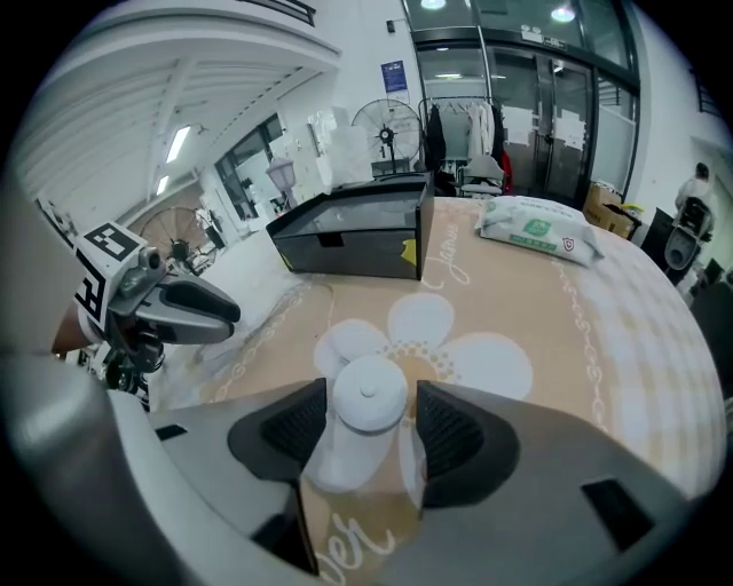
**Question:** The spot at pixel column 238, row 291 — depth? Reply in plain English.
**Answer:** The camera sees the spot at pixel column 238, row 291 at a depth of 260 millimeters.

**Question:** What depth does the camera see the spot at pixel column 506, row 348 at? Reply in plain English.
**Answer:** The image puts the spot at pixel column 506, row 348 at a depth of 120 millimeters.

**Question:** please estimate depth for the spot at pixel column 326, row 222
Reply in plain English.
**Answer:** The spot at pixel column 326, row 222 lies at roughly 227 millimeters from the camera.

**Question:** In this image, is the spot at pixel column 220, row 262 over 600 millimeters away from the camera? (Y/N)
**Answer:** N.

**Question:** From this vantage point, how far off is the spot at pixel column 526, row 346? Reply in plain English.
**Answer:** Along the camera's viewing axis, the spot at pixel column 526, row 346 is 116 millimeters out.

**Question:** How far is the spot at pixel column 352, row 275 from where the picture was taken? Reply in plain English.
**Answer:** The image puts the spot at pixel column 352, row 275 at a depth of 224 millimeters.

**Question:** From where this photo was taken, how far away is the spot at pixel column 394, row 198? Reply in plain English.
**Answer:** From the lens, the spot at pixel column 394, row 198 is about 244 millimeters away.

